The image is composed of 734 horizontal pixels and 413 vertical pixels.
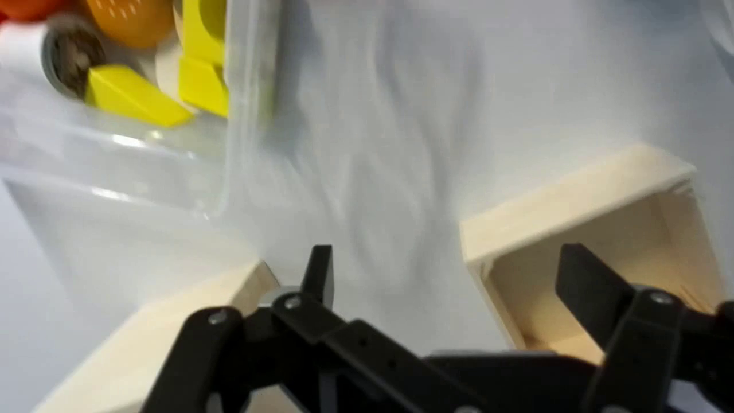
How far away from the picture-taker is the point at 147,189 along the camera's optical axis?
33.9cm

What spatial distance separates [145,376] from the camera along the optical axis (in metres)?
0.247

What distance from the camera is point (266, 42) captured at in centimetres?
26.6

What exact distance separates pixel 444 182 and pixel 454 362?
216 millimetres

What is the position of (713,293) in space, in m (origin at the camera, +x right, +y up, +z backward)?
(0.219, -0.054, -0.268)

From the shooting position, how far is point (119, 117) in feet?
1.039

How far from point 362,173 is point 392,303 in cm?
11.3

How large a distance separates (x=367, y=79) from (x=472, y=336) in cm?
22.0

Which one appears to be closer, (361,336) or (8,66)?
(361,336)

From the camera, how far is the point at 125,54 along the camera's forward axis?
0.297 meters

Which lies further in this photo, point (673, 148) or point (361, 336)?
point (673, 148)

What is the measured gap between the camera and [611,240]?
29.8 cm

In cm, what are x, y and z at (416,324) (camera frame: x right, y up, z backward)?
(3.9, -9.6, -35.0)

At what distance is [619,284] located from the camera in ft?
0.414

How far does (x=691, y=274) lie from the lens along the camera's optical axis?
290 millimetres

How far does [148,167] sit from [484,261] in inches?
10.36
